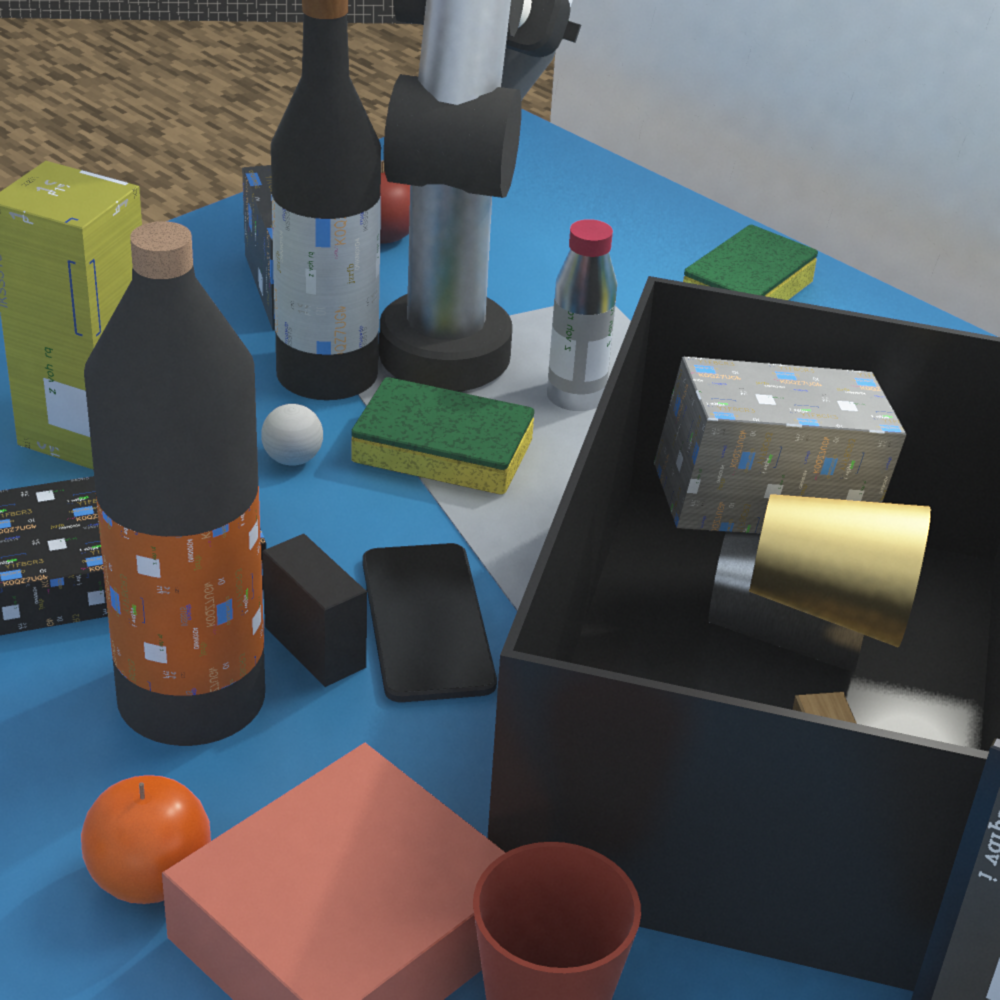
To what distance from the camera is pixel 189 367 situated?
0.936 metres

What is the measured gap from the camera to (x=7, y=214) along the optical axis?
1.183 metres

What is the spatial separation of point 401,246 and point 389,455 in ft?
1.048

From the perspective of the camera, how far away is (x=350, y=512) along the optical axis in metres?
1.260

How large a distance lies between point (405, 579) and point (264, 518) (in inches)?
4.69

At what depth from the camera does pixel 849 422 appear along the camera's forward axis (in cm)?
109.1

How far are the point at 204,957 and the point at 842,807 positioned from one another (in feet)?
1.078

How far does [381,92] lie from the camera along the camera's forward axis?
3.589m

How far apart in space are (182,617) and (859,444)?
40.4 centimetres

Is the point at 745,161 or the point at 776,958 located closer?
the point at 776,958

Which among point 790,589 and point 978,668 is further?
point 978,668

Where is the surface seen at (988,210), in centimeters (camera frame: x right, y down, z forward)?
(41.1, -24.3, 156.2)

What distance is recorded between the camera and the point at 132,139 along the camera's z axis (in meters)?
3.379

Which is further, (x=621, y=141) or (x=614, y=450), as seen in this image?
(x=621, y=141)

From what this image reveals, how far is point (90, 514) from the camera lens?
1.182m

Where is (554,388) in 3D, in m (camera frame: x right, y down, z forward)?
(0.040, -0.082, 1.366)

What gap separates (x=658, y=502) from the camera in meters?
1.279
